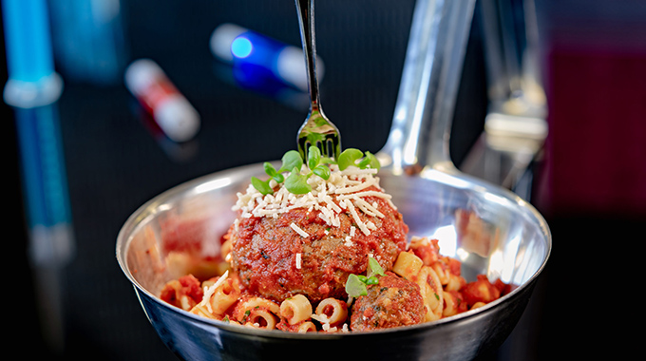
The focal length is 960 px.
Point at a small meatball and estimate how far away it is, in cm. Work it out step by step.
Location: (389, 305)
Edge pixels: (351, 318), (421, 294)
Size in the image = √((421 − 351)² + (318 − 294)²) = 74 px
True size ≈ 3.0 cm
Depth = focal length × true size ÷ size in the image = 960 × 3.0 ÷ 74 = 38.9 cm
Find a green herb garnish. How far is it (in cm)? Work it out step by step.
Location: (313, 166)
Edge pixels: (251, 182), (373, 155)
Size in the image = √((373 − 251)² + (182 − 155)²) = 125 px
True size ≈ 5.5 cm
Depth = focal length × true size ÷ size in the image = 960 × 5.5 ÷ 125 = 42.2 cm
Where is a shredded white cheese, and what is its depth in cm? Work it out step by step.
Location: (322, 199)
Edge pixels: (233, 207), (390, 196)
Size in the image = √((390 − 233)² + (207 − 196)²) = 157 px
True size ≈ 6.9 cm
Depth = focal length × true size ÷ size in the image = 960 × 6.9 ÷ 157 = 42.2 cm
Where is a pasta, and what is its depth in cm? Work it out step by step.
Location: (328, 263)
Edge pixels: (171, 280), (507, 286)
Size in the image = √((507 − 171)² + (286 − 280)²) = 336 px
True size ≈ 14.5 cm
Depth = focal length × true size ÷ size in the image = 960 × 14.5 ÷ 336 = 41.4 cm
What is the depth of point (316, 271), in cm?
40.7
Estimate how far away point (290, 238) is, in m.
0.41
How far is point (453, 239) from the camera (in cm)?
48.3
